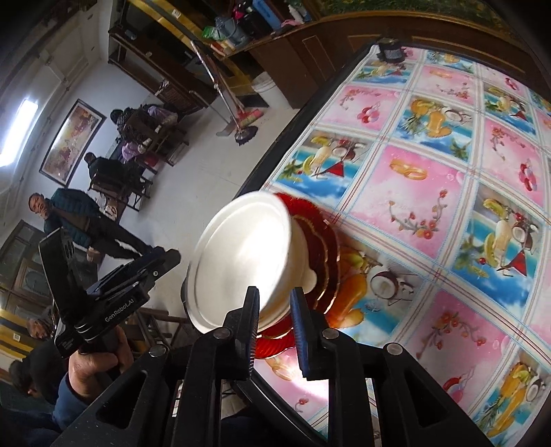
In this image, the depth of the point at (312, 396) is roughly 19 centimetres.
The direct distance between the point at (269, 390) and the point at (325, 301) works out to 15 centimetres.
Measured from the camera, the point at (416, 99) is 25 centimetres away.
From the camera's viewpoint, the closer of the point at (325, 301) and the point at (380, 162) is the point at (325, 301).
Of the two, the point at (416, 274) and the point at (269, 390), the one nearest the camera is the point at (416, 274).
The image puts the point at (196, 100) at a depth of 300 centimetres.
